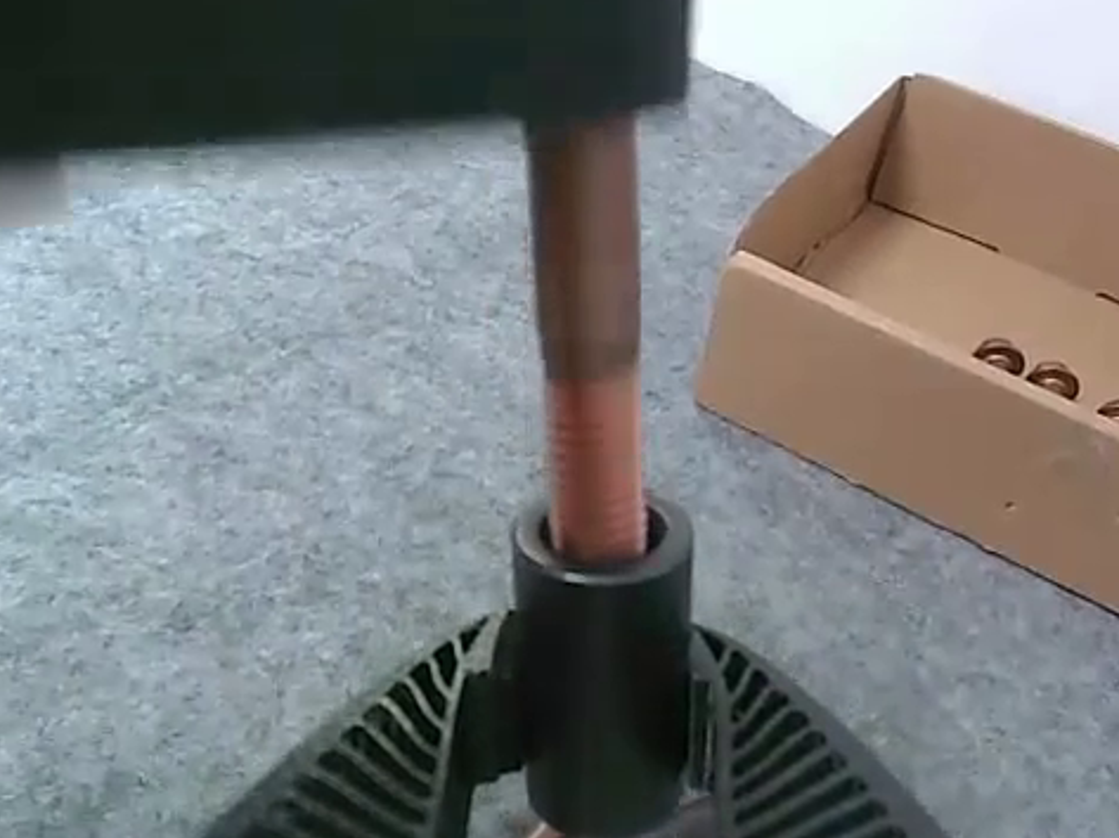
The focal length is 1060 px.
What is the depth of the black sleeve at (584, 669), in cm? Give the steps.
Actual size ≈ 2.2 cm
Opposite edges: (490, 668), (689, 672)
Size in pixels = √((689 - 490)² + (672 - 668)²) = 199 px
Distance = focal length · actual size / size in pixels = 1060 · 2.2 / 199 = 11.7 cm
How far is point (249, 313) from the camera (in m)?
0.393
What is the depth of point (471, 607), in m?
0.323
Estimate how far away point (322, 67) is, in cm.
7.6
